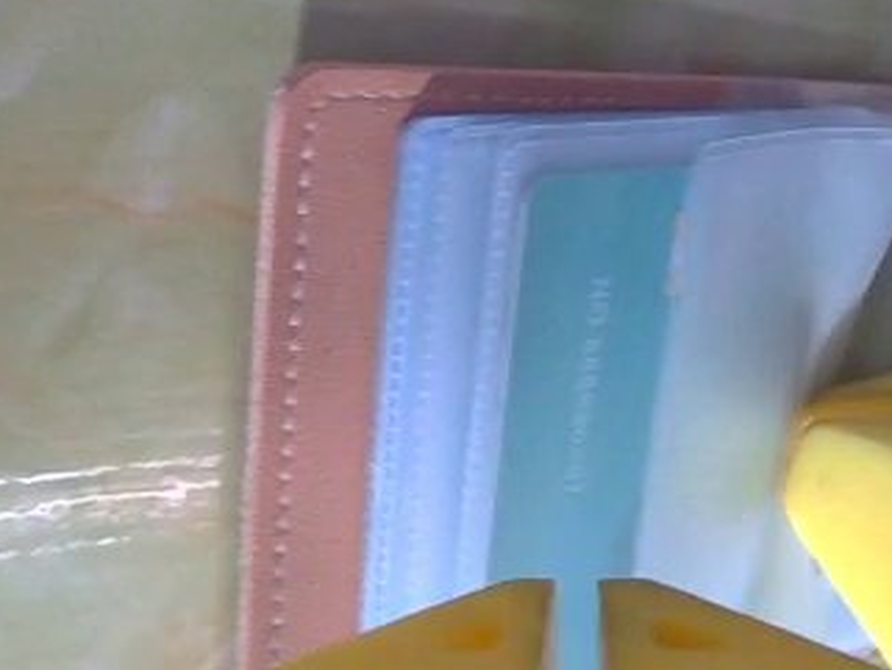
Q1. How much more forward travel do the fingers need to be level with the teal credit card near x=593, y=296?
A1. Around 39 mm to go.

